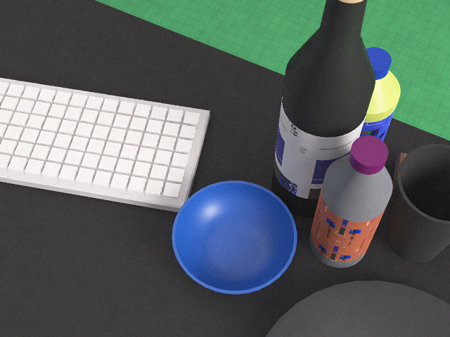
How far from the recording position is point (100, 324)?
0.629 meters

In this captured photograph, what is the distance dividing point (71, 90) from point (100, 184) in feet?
0.446

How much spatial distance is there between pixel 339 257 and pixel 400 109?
1.064 metres

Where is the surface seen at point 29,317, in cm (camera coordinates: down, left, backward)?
(14.5, 19.0, -63.2)

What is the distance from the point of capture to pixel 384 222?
687 millimetres

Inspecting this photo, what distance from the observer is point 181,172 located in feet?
2.292

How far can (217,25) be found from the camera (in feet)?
5.813

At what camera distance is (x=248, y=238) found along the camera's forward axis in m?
0.672

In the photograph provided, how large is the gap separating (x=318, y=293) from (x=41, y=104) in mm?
376

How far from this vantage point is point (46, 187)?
2.296 feet

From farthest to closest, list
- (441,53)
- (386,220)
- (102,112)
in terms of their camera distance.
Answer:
(441,53)
(102,112)
(386,220)

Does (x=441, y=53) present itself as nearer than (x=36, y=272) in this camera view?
No

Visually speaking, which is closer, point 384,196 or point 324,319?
point 384,196

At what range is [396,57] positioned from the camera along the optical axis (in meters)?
1.713

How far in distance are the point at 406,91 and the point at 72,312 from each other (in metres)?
1.233

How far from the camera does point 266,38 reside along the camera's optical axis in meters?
1.747

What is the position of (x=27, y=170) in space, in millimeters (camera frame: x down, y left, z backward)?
(3, 211, -699)
